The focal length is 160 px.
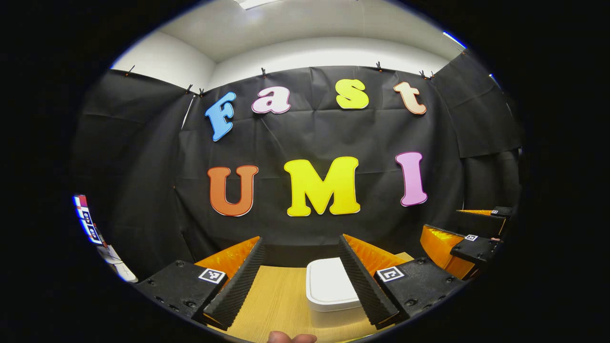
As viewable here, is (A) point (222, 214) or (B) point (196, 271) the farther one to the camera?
(A) point (222, 214)

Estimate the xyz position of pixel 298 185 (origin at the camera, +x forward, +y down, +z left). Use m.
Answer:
(0.703, 0.051, 0.025)

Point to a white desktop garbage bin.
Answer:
(329,286)

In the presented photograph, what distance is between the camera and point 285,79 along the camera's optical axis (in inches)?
29.30

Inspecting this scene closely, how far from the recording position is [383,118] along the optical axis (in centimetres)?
68.8

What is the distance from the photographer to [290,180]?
2.328 feet

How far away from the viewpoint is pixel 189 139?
70.8cm

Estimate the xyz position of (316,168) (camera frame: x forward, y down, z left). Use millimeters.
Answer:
(712, -35, -58)

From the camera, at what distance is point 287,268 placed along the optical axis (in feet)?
2.00

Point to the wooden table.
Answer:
(276, 305)

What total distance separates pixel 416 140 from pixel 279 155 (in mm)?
724

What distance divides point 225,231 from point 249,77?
107.3 cm

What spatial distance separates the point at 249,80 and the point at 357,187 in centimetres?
96.8

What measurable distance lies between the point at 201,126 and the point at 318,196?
84.5 cm

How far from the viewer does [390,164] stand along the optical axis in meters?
0.68

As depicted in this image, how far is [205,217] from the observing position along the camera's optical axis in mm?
688

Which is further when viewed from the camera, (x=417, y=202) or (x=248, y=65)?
(x=248, y=65)

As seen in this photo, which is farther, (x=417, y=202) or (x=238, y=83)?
(x=238, y=83)

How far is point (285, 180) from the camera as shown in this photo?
711mm
